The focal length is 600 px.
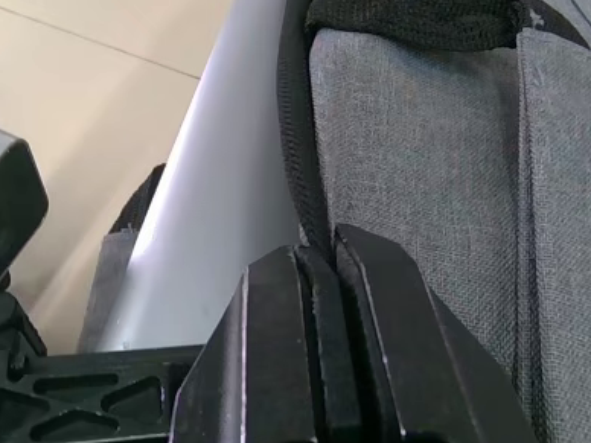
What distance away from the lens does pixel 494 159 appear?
0.414 feet

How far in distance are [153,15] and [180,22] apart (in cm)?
1.5

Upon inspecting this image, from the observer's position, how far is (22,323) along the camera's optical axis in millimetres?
123

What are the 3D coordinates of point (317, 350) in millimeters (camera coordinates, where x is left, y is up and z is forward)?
(-2, -14, 68)

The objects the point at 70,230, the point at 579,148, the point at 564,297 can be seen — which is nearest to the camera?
the point at 564,297

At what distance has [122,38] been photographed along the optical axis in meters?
0.289

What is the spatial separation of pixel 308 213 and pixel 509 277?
0.036 m

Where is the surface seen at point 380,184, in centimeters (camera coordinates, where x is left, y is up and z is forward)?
(-1.6, 0.7, 11.7)

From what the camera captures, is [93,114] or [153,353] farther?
[93,114]

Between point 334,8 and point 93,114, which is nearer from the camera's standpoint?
point 334,8

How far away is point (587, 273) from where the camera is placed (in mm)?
101

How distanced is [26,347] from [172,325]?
0.103ft

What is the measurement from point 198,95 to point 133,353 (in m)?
0.086

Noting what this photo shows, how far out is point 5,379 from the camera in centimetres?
10.6

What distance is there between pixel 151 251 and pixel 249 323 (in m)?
0.083

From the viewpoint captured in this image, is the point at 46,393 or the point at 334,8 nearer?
the point at 46,393

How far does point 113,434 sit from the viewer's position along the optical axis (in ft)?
0.344

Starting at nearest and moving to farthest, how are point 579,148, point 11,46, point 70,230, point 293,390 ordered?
point 293,390 → point 579,148 → point 70,230 → point 11,46

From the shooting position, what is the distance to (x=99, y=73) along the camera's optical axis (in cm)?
27.4

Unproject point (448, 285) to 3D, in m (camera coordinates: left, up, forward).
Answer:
(-0.026, -0.011, 0.104)

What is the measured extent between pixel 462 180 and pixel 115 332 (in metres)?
0.083

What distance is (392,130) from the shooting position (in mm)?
126

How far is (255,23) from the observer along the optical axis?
0.617 feet
